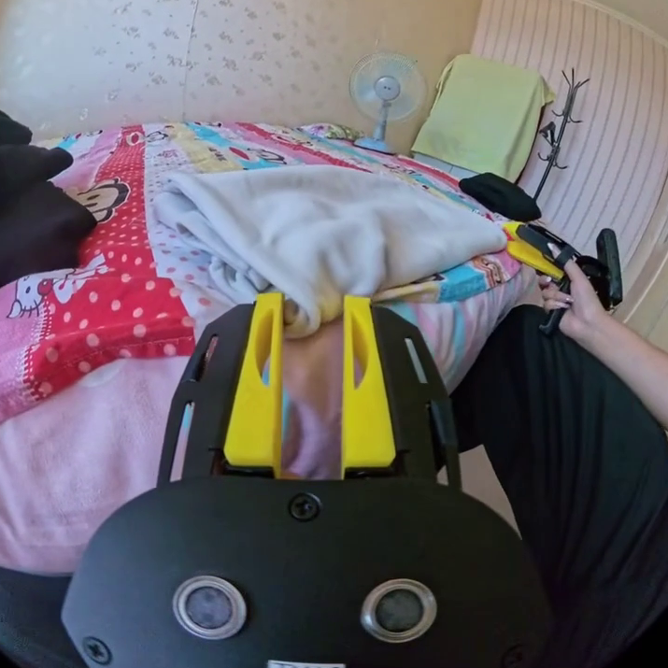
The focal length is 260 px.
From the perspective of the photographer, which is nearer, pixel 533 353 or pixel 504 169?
pixel 533 353

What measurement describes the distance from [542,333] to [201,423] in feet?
1.45

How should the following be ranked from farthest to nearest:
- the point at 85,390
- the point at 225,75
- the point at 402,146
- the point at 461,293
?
the point at 402,146, the point at 225,75, the point at 461,293, the point at 85,390

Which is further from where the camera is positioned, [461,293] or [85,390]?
[461,293]

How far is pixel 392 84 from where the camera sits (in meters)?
1.05

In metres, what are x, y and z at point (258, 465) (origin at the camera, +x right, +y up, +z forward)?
(-0.019, -0.035, 0.063)

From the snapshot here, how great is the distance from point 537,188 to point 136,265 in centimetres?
249.0

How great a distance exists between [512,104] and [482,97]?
26.7 centimetres

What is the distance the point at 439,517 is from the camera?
0.161 feet

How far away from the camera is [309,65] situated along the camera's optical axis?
106.4 cm

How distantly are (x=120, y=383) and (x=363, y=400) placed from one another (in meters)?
0.14

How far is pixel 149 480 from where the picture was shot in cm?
10.9

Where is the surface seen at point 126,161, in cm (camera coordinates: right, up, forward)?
(-48.4, 39.1, 40.5)

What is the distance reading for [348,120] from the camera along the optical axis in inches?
58.87

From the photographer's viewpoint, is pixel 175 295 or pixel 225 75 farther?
pixel 225 75

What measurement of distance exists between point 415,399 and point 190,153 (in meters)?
0.72

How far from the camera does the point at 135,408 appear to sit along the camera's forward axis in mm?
117

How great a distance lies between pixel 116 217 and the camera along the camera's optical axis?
24.9 centimetres

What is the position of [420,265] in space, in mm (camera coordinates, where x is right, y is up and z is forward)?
(86, 65, 246)

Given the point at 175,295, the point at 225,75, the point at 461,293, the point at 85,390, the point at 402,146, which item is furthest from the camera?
the point at 402,146

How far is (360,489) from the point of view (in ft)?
0.18

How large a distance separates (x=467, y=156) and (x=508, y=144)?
0.37 meters

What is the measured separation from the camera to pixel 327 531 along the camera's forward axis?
0.153 ft
